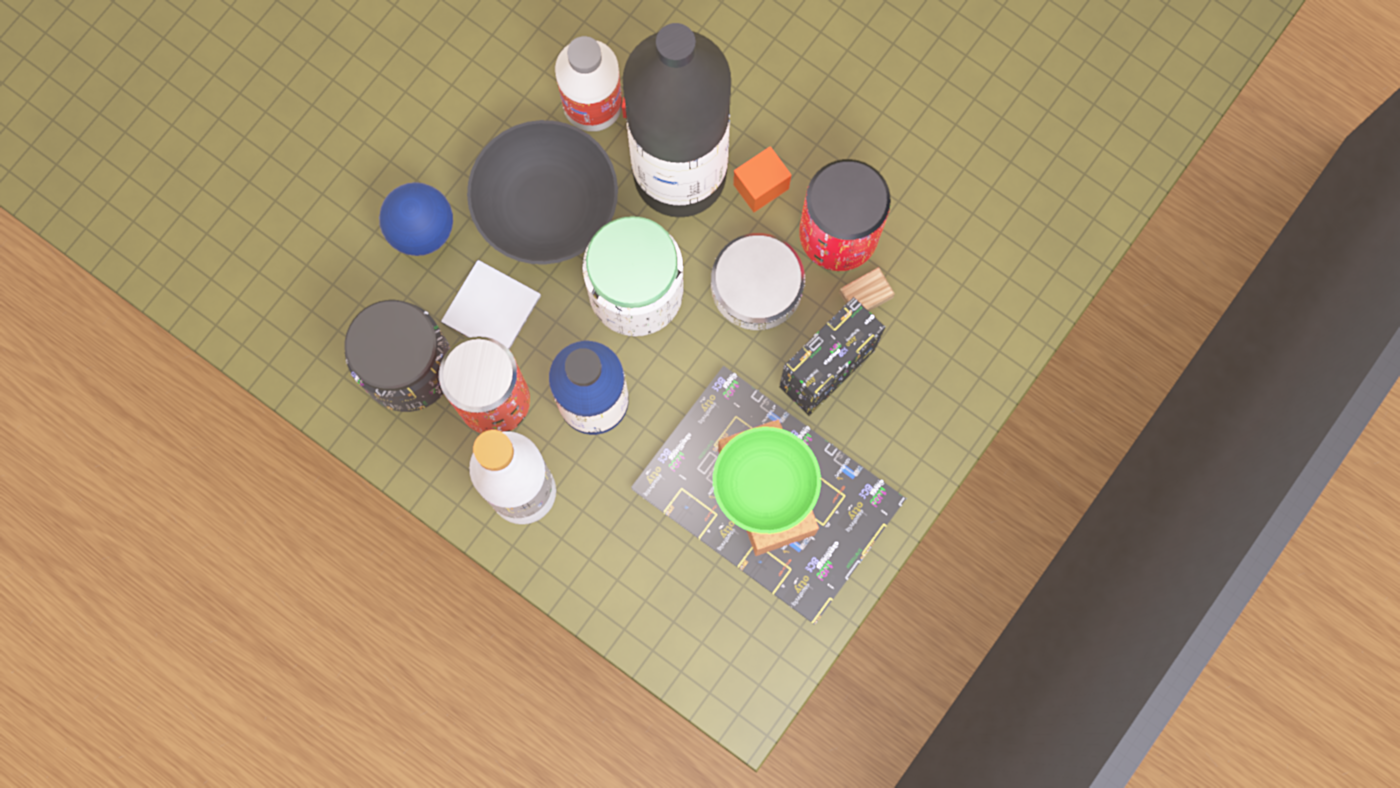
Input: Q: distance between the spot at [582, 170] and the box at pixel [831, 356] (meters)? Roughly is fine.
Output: ~0.3 m
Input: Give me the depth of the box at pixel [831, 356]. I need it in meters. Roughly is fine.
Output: Around 1.5 m.
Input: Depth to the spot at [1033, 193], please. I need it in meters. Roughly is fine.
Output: That's 1.6 m.
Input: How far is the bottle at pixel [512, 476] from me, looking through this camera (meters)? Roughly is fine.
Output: The depth is 1.4 m.
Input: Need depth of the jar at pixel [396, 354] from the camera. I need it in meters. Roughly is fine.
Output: I'd estimate 1.5 m.
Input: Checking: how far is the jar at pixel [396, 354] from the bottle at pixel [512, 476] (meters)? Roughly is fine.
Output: I'd say 0.2 m.
